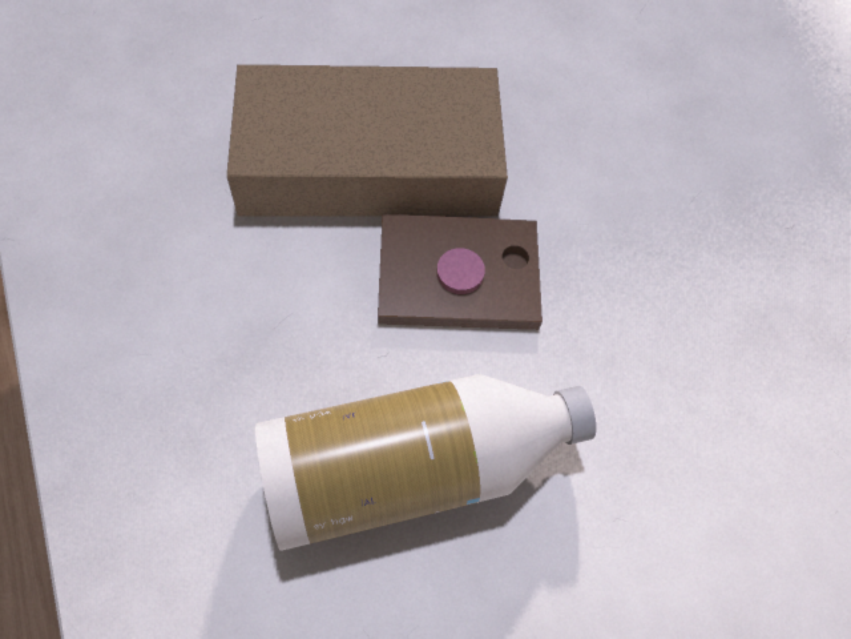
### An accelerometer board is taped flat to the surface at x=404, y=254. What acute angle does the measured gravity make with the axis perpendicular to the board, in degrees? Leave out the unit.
0

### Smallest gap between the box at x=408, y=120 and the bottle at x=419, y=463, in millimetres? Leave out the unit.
128

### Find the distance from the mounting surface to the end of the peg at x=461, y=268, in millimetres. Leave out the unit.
6

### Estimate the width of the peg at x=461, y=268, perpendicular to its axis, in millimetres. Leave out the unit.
29

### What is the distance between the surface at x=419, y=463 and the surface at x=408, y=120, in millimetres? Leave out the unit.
229

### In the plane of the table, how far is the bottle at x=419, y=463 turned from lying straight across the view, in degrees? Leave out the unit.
14

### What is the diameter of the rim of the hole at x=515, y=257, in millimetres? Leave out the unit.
17

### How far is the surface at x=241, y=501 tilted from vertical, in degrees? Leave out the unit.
90

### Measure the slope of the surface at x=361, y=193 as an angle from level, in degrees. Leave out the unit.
90

